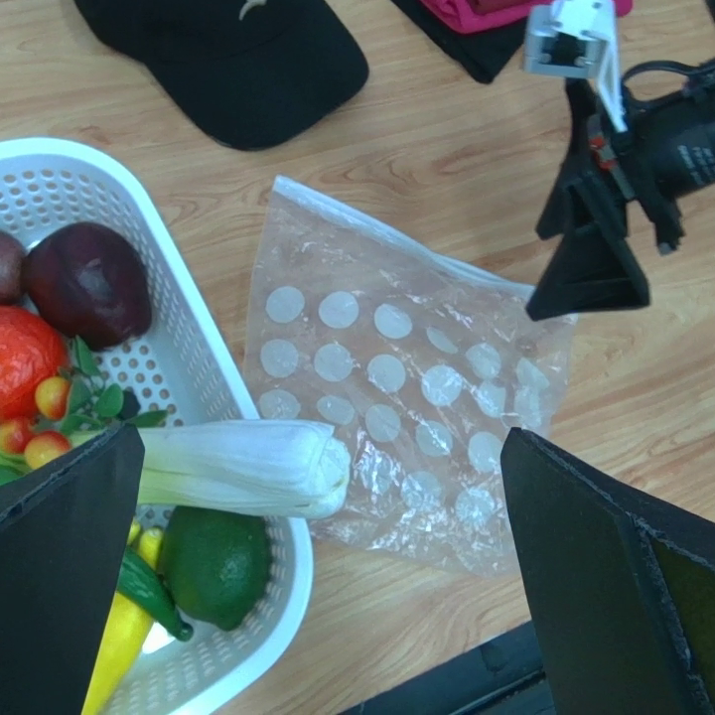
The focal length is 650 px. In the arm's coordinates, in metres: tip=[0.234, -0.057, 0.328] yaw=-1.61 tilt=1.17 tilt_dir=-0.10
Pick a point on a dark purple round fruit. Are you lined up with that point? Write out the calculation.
Dark purple round fruit: at (83, 271)
Going straight down, the gripper lands at: (264, 507)
Gap right in the image ≈ -0.115 m
Gap up in the image ≈ 0.144 m
Image right, in the arm's axes = (cos(yaw), sin(yaw)) = (cos(-1.61), sin(-1.61)) = (-0.039, -0.999)
Image up, in the arm's axes = (-sin(yaw), cos(yaw)) = (0.999, -0.039)
Move = gap right * image right + gap up * image up = -0.115 * (-0.039, -0.999) + 0.144 * (0.999, -0.039) = (0.148, 0.109) m
Goal = tip + move = (0.234, -0.057) + (0.148, 0.109) = (0.382, 0.052) m
Length of the move = sqrt(0.148^2 + 0.109^2) = 0.184 m
Lined up (within 0.02 m)? 0.184 >= 0.02, so no
